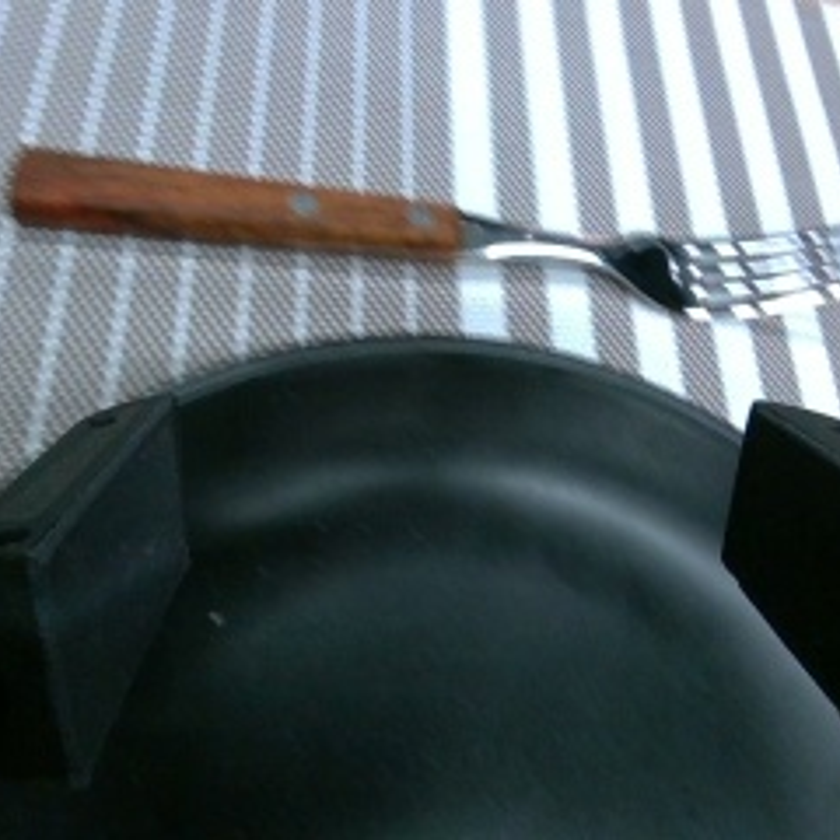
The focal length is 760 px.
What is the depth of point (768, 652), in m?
0.150
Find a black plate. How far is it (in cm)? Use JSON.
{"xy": [467, 656], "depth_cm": 14.3}
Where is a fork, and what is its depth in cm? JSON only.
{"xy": [782, 271], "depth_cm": 20.7}
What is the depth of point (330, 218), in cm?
17.1
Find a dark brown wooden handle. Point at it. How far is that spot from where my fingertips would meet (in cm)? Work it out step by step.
Where the fingertips would meet: pixel (453, 470), depth ~ 11.4 cm
Dark brown wooden handle: pixel (82, 194), depth ~ 16.0 cm
Forward = object depth - fingertip depth = 16.0 - 11.4 = 4.6 cm
Right of the fingertips ~ -7.4 cm
Down from the fingertips ~ -5.5 cm
Distance = sqrt(forward**2 + right**2 + down**2) = sqrt(4.6**2 + (-7.4)**2 + (-5.5)**2) = 10.3 cm
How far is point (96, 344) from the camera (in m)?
0.157
